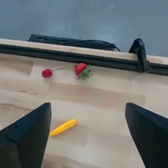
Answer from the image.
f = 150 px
the cherry at x=47, y=72 distance from viewpoint (centimeters) = 36.4
the strawberry at x=81, y=69 fingertip range (centimeters) = 23.9
lateral correction for the cherry at x=47, y=72 = left
